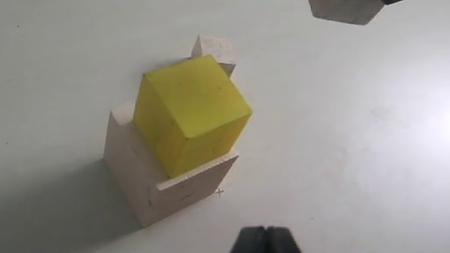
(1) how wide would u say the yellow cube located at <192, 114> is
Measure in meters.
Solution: 0.080 meters or so.
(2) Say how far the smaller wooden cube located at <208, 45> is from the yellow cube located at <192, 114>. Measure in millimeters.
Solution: The distance is about 195 millimeters.
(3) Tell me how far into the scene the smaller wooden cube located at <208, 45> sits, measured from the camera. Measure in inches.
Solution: Its depth is about 18.3 inches.
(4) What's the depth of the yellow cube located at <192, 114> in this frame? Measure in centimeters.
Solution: Estimated at 29.2 centimeters.
